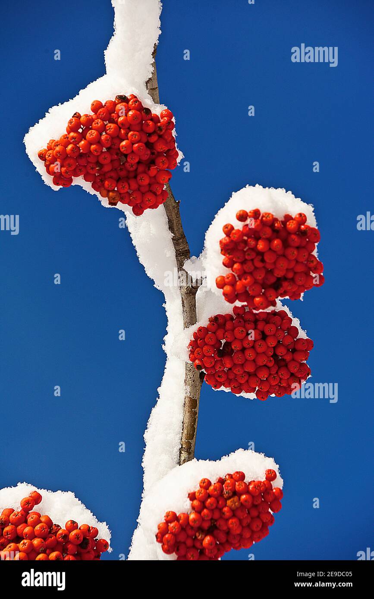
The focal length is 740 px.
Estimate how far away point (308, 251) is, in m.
0.479
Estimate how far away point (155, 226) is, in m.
0.571
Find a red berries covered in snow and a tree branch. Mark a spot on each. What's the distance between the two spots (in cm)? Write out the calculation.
Red berries covered in snow: pixel (117, 153), depth ≈ 48.8 cm
Tree branch: pixel (185, 302), depth ≈ 58.1 cm
Offset across the image ≈ 10.8 cm
Depth offset = 58.1 − 48.8 = 9.3 cm
Distance = √(offset across the image² + depth offset²) = √(10.8² + 9.3²) = 14.3 cm
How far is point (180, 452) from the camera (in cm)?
60.2
